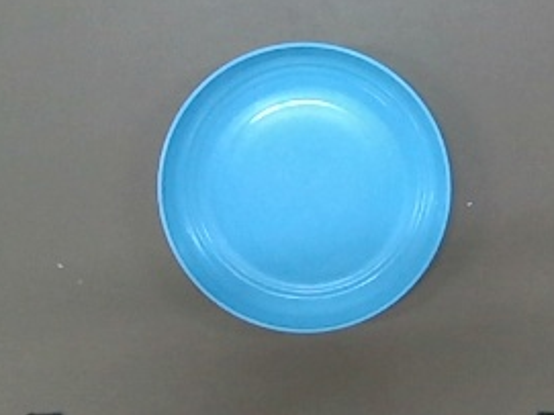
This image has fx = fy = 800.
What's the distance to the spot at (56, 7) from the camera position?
Roughly 56 cm.

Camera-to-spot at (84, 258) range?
Maybe 58 cm.

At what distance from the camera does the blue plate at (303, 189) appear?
I'd estimate 55 cm.

